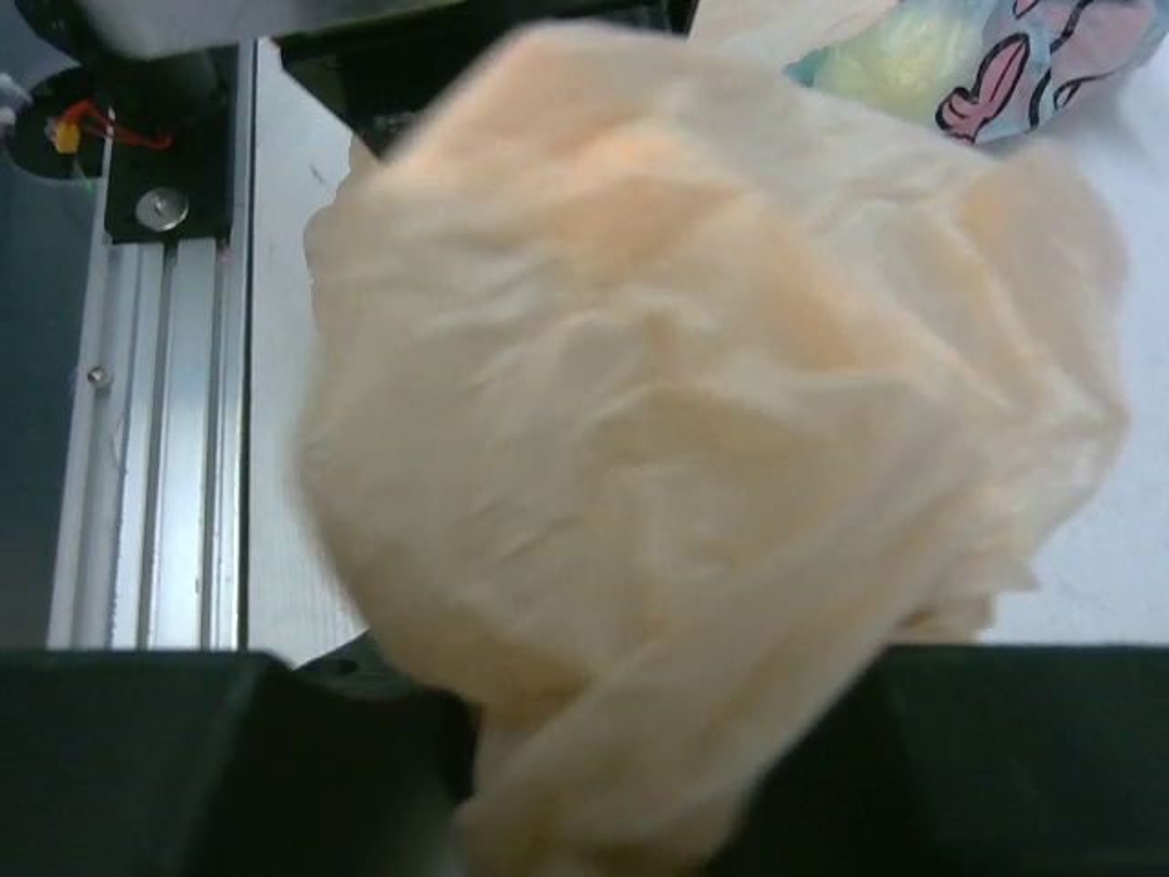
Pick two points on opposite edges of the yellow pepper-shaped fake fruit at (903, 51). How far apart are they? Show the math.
True span ≈ 7.1 cm
Edges: (857, 35), (972, 75)
Apparent span = √((972 − 857)² + (75 − 35)²) = 122 px
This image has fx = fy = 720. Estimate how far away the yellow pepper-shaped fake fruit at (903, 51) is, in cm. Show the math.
Distance from the camera = focal length × true span ÷ apparent span = 720 × 7.1 ÷ 122 = 41.9 cm
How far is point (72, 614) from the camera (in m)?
0.345
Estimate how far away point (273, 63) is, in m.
0.473
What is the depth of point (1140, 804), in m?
0.029
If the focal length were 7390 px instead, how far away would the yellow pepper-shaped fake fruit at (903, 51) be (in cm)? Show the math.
Distance from the camera = focal length × true span ÷ apparent span = 7390 × 7.1 ÷ 122 = 430.1 cm
